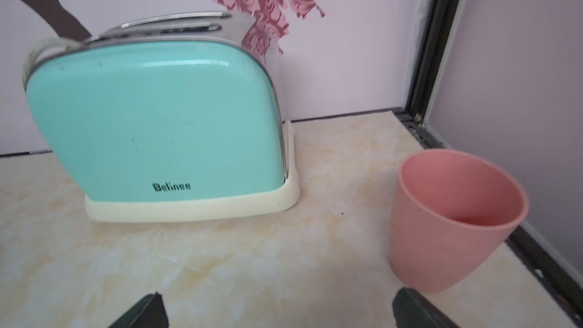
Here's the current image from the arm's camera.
Operator: Calling sorted(objects, key=lambda o: o.y) on pixel coordinates with y pointing down, which is first, the pink cup or the mint toaster?
Robot: the mint toaster
Operator: If a cloth were dragged sideways across the view toward the right, which would be the final one it met, the mint toaster or the pink cup?
Robot: the pink cup
Operator: Which half of the photo would a careless crop have to discard to lose the pink cup, right or left?
Robot: right
Operator: Measuring x from the photo's centre, increasing to the left, is the mint toaster's horizontal error positive or negative?
Robot: positive
